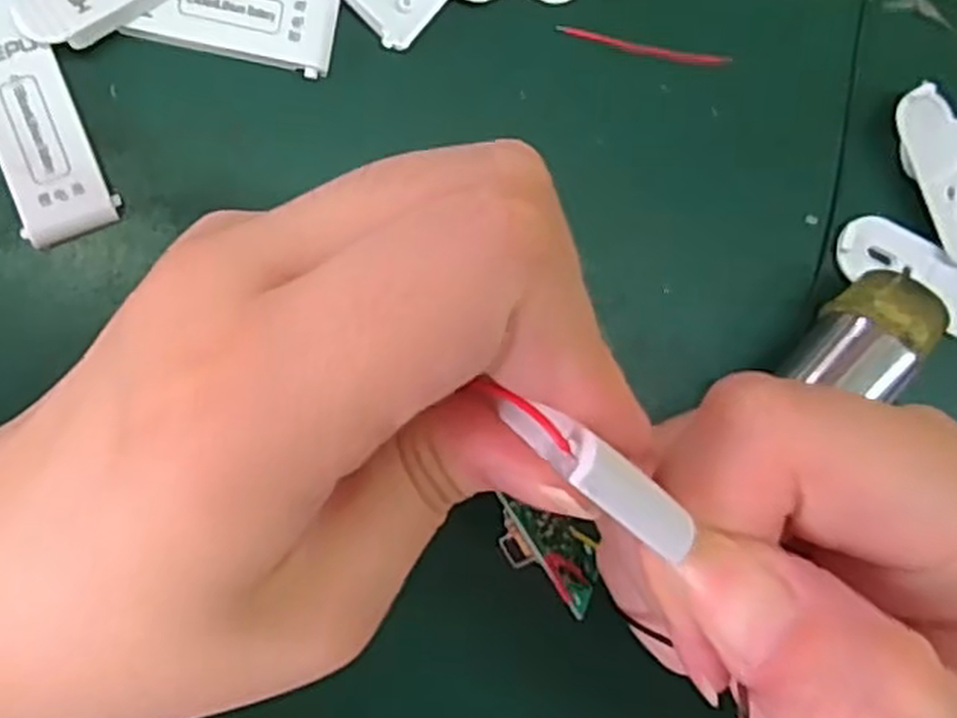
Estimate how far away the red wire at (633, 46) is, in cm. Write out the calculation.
Opposite edges: (559, 32), (727, 65)
Real size ≈ 4.4 cm
Size in the image = √((727 − 559)² + (65 − 32)²) = 171 px
Focal length ≈ 840 px
Depth = focal length × real size ÷ size in the image = 840 × 4.4 ÷ 171 = 21.6 cm
